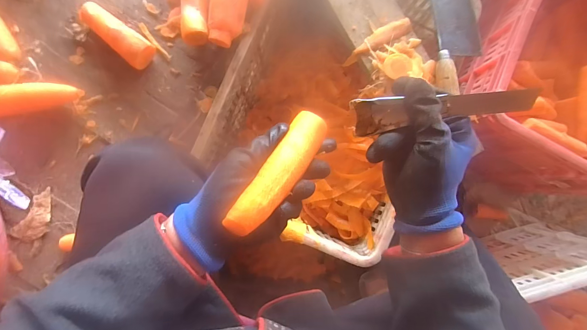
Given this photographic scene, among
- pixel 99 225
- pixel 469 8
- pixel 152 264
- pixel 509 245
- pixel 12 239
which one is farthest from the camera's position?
pixel 509 245

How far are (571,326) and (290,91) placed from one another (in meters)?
0.80

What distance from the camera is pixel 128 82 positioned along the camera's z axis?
0.47 meters

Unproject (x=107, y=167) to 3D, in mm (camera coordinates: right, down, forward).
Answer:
(-225, 3, 360)

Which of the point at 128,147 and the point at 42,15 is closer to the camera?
the point at 128,147

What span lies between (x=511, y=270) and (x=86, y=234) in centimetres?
73.6

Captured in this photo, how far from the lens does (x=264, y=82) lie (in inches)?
26.22

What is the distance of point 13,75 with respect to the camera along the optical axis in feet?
1.43

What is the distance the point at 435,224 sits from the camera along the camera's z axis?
0.27 metres

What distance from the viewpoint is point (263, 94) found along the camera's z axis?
2.213 feet

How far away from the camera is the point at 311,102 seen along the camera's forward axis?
0.64 m

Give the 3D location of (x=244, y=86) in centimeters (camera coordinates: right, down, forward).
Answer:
(-9.3, -15.0, 56.5)

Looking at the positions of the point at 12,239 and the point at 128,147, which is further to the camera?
the point at 12,239

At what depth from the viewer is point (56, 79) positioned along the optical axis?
462 mm

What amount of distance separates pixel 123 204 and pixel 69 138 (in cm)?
19.4

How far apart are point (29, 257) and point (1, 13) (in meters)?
0.38

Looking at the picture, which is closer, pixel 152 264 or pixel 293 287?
pixel 152 264

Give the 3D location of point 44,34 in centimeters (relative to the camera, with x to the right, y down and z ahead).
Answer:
(-39.5, -20.7, 47.1)

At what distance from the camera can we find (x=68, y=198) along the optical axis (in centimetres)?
46.0

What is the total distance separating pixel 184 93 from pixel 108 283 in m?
0.31

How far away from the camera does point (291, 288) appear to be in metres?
0.74

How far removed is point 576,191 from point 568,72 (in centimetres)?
24.1

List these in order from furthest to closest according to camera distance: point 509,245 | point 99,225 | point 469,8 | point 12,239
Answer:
point 509,245, point 469,8, point 12,239, point 99,225
